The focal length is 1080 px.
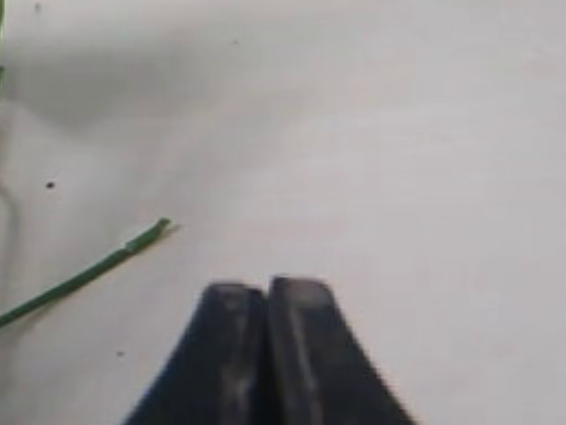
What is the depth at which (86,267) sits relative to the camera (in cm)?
38.2

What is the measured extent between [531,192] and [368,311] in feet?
0.253

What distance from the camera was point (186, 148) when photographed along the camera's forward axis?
425 mm

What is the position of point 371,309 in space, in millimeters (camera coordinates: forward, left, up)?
(353, -28, -30)

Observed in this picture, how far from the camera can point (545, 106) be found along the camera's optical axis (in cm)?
41.8

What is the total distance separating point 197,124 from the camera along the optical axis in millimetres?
436

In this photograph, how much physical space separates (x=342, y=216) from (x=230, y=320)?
0.925 ft

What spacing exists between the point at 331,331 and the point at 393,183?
0.969ft

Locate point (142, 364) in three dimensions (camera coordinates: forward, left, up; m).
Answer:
(0.347, 0.044, -0.047)

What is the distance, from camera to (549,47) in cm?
44.7

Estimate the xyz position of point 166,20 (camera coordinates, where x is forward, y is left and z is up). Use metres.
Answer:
(0.495, 0.054, 0.088)

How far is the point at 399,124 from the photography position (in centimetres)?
42.1

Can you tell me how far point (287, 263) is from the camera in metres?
0.374

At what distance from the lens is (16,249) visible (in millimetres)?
394

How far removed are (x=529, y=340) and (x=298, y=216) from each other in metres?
0.094

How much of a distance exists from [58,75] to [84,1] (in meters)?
0.063

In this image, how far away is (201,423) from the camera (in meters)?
0.088
